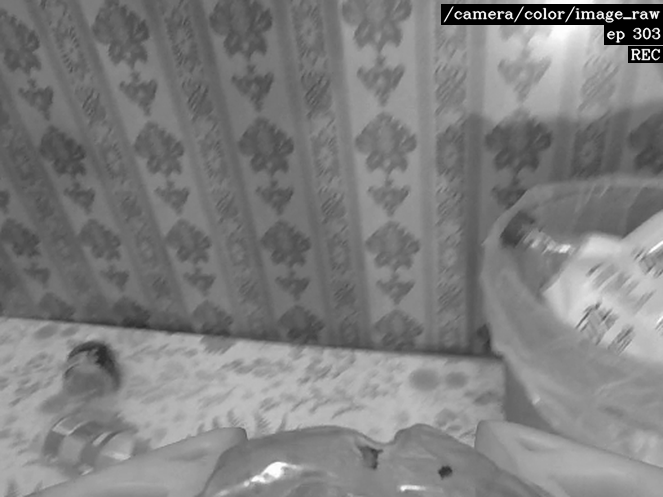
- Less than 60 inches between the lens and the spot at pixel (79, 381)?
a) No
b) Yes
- b)
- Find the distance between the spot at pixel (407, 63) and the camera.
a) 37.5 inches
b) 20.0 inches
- b)
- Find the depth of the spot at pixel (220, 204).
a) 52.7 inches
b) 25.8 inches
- b)
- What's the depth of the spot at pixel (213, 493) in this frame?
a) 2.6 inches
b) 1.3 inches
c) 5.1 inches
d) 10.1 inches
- a)
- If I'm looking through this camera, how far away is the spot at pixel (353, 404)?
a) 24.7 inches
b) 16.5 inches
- a)
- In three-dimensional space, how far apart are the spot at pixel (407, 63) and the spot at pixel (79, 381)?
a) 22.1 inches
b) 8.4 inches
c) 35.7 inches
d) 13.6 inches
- a)
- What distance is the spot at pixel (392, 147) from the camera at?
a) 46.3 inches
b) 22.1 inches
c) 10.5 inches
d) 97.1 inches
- b)
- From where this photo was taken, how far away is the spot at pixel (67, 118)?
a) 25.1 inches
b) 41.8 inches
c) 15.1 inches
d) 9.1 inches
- a)
